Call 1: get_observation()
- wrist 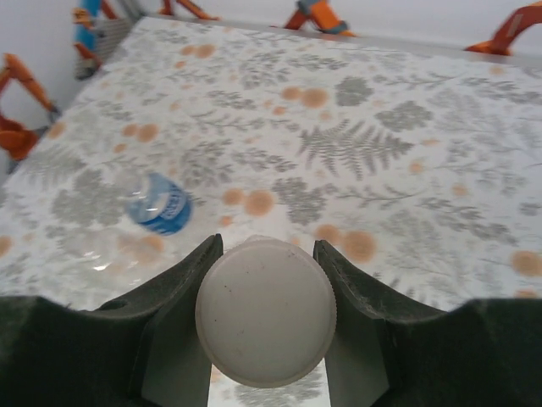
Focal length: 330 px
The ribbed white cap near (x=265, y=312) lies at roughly 92 mm from the camera.
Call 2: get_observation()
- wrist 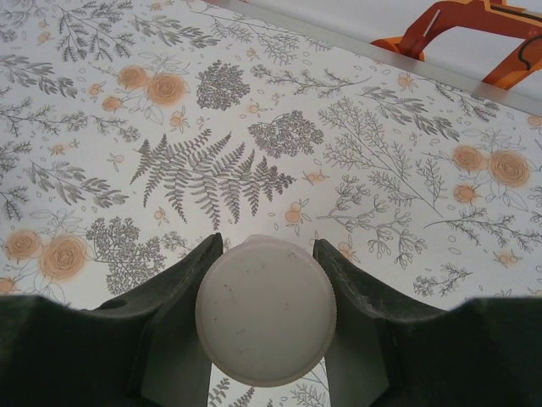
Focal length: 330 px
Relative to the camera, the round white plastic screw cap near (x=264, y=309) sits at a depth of 94 mm.
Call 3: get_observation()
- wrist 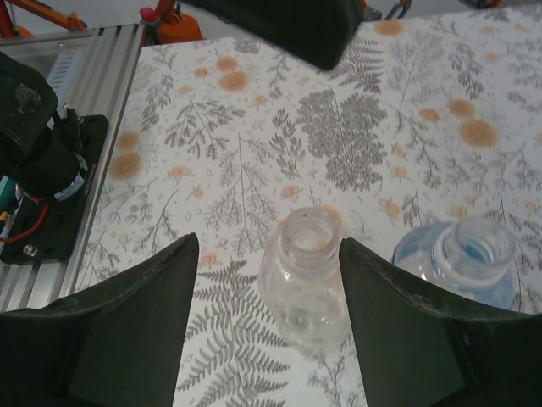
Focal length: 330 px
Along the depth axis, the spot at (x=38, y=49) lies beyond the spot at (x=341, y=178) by 187 mm.
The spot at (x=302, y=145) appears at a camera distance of 384 mm.
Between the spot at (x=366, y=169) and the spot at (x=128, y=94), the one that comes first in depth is the spot at (x=366, y=169).
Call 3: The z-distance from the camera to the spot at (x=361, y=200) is 340 mm.
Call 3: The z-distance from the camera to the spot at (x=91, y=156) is 399 mm.
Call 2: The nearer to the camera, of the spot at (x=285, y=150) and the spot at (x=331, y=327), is the spot at (x=331, y=327).
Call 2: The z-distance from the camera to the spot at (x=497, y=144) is 336 mm.
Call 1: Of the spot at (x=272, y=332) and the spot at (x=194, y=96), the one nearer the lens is the spot at (x=272, y=332).
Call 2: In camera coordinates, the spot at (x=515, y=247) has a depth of 303 mm.
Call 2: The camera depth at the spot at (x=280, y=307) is 94 mm.
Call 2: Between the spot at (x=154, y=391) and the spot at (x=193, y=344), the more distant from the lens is the spot at (x=193, y=344).
